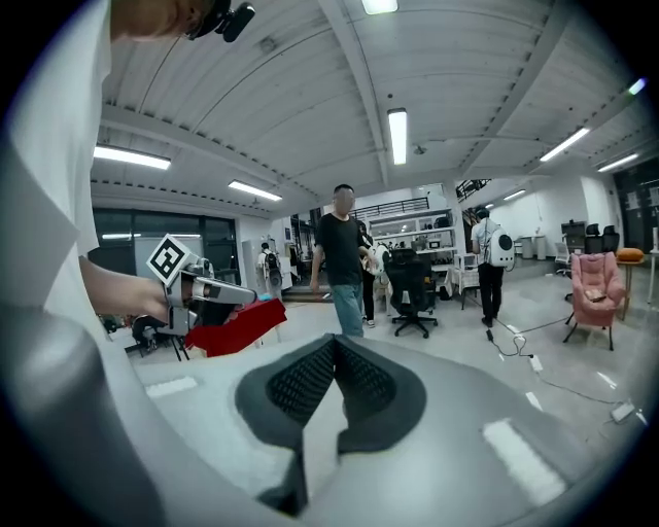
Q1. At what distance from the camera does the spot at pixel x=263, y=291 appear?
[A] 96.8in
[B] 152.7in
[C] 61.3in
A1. B

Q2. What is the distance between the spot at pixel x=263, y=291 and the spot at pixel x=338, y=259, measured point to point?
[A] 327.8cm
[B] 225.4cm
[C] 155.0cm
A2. A

